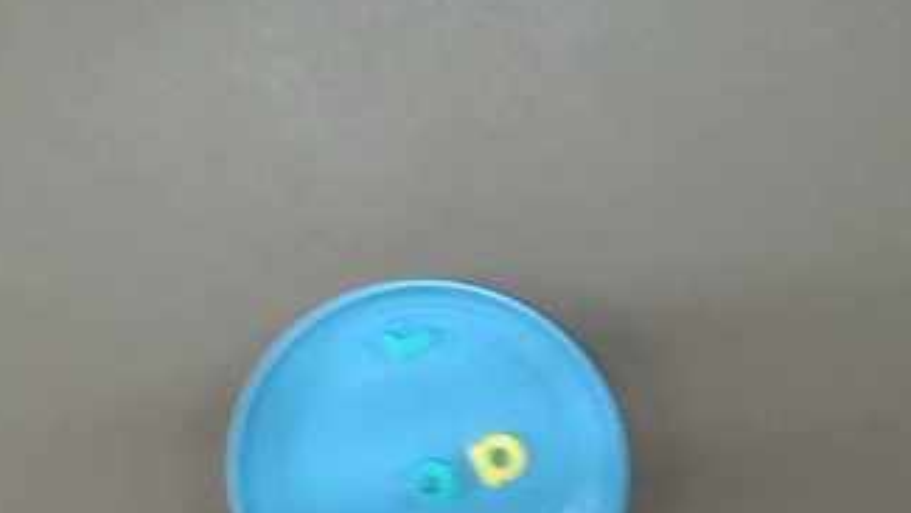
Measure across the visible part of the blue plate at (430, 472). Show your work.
Real span ~ 19.9 cm
Opposite edges: (228, 470), (629, 470)
Span in the image = 629 - 228 = 401 px
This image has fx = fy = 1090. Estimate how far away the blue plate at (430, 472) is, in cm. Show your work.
Depth = focal length * real span / span in the image = 1090 * 19.9 / 401 = 54.1 cm
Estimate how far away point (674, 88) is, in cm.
51.8
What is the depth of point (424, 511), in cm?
56.4
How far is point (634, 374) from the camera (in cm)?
54.7
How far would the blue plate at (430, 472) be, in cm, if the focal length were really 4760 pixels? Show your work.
Depth = focal length * real span / span in the image = 4760 * 19.9 / 401 = 236.2 cm
